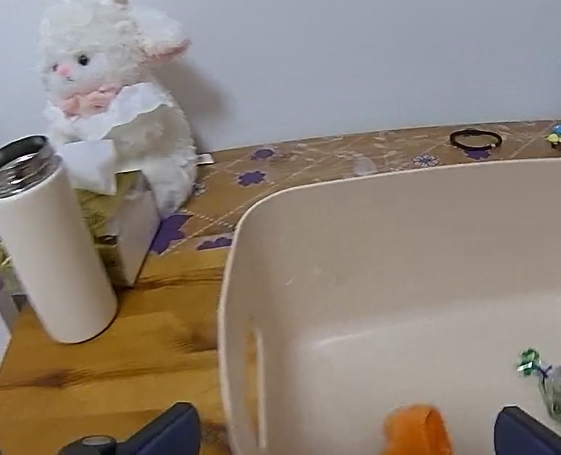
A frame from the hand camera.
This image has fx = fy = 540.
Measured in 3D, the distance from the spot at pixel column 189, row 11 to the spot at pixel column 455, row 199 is 37 centimetres.
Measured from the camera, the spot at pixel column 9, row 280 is 44 centimetres away.
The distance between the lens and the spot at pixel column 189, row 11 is 54 centimetres.
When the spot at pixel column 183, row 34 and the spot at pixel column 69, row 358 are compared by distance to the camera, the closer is the spot at pixel column 69, row 358.
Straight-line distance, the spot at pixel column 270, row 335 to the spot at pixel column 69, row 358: 17 centimetres.
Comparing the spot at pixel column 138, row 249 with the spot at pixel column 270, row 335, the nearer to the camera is the spot at pixel column 270, row 335.
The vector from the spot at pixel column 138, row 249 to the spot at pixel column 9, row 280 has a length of 12 centimetres.
